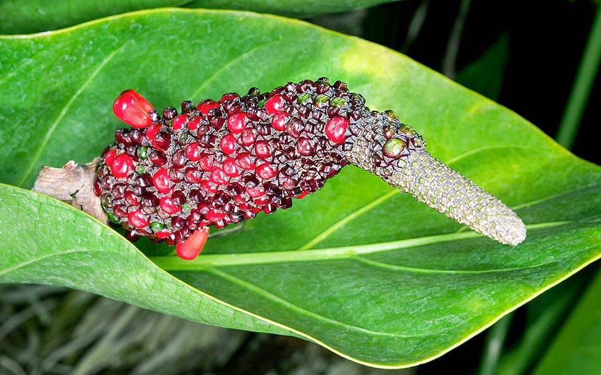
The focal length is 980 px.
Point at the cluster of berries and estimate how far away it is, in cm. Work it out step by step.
Position in the image: (270, 161)
Endpoints: (101, 161), (520, 221)
Span in the image = √((520 - 101)² + (221 - 161)²) = 423 px
Physical span ≈ 10.2 cm
Depth = focal length × physical span / span in the image = 980 × 10.2 / 423 = 23.6 cm
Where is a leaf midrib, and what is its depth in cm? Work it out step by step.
Position in the image: (327, 252)
Endpoints: (158, 265), (568, 221)
Span in the image = √((568 - 158)² + (265 - 221)²) = 412 px
Physical span ≈ 11.7 cm
Depth = focal length × physical span / span in the image = 980 × 11.7 / 412 = 27.8 cm
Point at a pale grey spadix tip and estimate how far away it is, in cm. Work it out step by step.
Position in the image: (449, 194)
Endpoints: (354, 153), (524, 234)
Span in the image = √((524 - 354)² + (234 - 153)²) = 188 px
Physical span ≈ 4.2 cm
Depth = focal length × physical span / span in the image = 980 × 4.2 / 188 = 21.9 cm
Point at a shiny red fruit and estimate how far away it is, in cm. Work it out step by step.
Position in the image: (133, 109)
Endpoints: (118, 97), (151, 124)
Span in the image = √((151 - 118)² + (124 - 97)²) = 43 px
Physical span ≈ 1.1 cm
Depth = focal length × physical span / span in the image = 980 × 1.1 / 43 = 25.1 cm
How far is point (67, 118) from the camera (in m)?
0.273
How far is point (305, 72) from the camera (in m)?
0.285
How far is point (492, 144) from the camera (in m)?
0.291
